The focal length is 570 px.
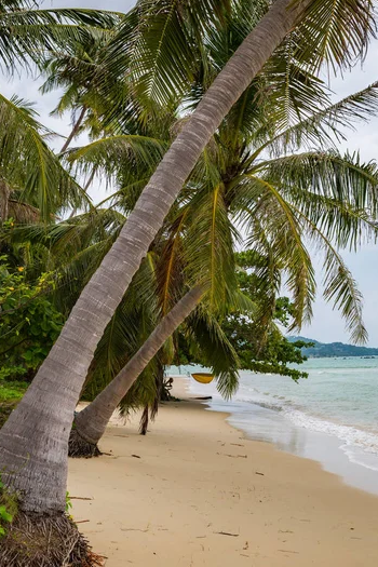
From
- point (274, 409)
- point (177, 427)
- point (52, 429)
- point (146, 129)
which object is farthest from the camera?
point (274, 409)

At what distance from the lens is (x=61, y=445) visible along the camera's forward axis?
3740mm

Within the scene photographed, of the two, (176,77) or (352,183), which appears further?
(352,183)

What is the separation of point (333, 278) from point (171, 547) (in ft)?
19.2

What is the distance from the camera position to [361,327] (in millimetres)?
9483

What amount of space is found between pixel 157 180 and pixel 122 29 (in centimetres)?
260

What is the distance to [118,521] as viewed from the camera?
5.07m

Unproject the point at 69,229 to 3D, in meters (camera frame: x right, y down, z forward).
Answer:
(-2.28, -1.03, 10.96)

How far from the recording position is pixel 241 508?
639 cm

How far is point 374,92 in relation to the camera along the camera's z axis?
8.04 meters

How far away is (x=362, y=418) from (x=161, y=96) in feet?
59.4

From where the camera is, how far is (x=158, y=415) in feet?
56.1

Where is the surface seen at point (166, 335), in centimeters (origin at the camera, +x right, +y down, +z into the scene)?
(-32, 76, 834)

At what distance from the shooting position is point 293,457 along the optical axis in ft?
37.3

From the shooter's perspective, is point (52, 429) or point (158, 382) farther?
point (158, 382)

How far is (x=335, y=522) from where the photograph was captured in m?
6.39

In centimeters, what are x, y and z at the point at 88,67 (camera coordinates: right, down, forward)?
(-213, -455, 1208)

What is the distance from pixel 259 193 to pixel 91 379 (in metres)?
4.36

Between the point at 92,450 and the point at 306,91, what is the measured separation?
227 inches

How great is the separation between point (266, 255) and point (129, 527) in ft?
16.7

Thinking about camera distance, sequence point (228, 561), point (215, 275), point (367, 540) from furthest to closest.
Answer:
point (215, 275)
point (367, 540)
point (228, 561)

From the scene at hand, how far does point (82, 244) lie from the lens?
36.5 ft

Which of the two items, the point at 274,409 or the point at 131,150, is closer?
the point at 131,150
